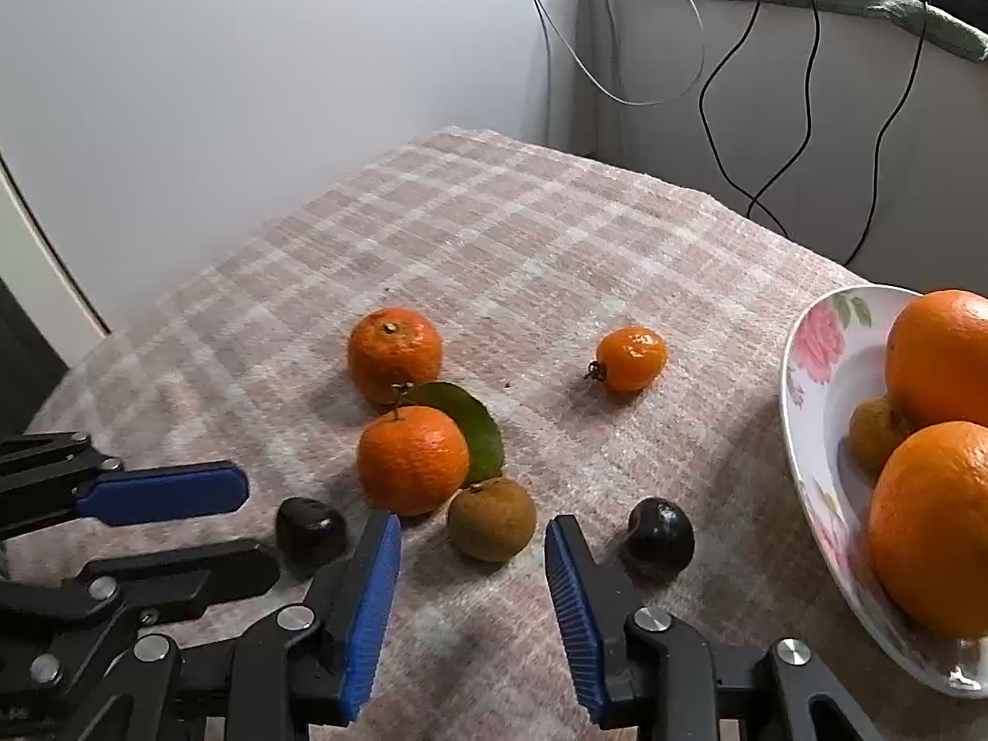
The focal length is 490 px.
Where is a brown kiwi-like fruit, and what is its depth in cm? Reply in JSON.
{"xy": [492, 519], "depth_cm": 13.8}
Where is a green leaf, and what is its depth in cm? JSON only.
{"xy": [479, 430], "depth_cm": 17.3}
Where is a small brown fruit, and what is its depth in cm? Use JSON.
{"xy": [879, 430], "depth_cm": 12.7}
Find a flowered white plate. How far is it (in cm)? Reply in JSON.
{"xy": [835, 351], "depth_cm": 15.4}
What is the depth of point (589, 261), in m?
0.240
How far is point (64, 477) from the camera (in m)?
0.118
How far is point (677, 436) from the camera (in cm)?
17.0
